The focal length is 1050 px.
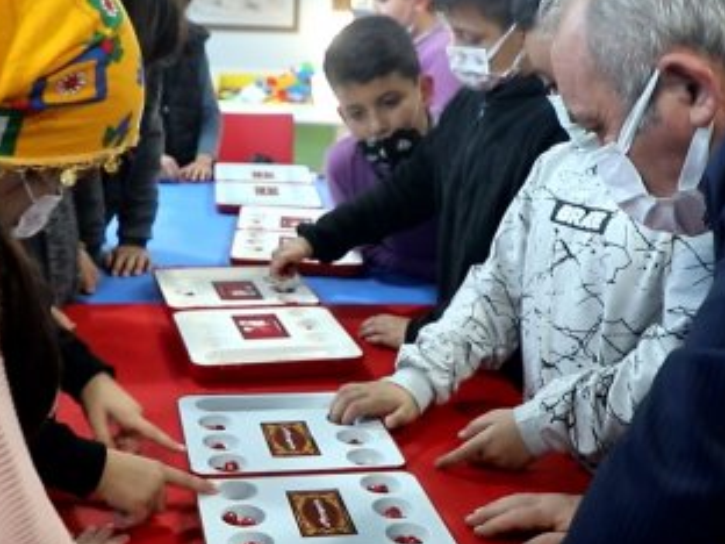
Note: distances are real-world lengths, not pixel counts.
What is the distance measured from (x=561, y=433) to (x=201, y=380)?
48 centimetres

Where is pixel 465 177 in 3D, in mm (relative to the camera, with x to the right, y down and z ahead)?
(166, -152, 1712)

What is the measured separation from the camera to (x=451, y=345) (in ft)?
4.61

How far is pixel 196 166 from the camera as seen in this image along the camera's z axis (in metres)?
2.97

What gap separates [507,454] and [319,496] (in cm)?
26

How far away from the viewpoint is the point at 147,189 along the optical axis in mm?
2120

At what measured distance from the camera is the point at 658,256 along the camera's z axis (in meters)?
1.27

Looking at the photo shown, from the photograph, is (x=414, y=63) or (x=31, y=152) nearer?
(x=31, y=152)

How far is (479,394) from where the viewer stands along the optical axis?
4.78 ft

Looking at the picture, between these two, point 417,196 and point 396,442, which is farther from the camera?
point 417,196

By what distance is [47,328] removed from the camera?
0.72 meters

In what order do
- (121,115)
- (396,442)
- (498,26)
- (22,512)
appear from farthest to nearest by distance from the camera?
(498,26), (396,442), (121,115), (22,512)

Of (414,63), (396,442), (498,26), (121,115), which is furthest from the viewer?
(414,63)

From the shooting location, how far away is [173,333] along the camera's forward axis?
1.59m

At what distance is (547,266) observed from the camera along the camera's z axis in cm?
139

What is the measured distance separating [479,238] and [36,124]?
1.06 m

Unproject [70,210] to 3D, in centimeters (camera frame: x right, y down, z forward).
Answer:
(-46, -10, 165)

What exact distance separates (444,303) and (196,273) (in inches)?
17.8

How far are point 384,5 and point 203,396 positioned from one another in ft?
8.31

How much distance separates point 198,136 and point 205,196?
0.54 metres

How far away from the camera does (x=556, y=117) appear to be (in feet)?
5.15

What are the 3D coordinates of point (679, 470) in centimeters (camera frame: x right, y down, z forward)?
(21, 13, 71)
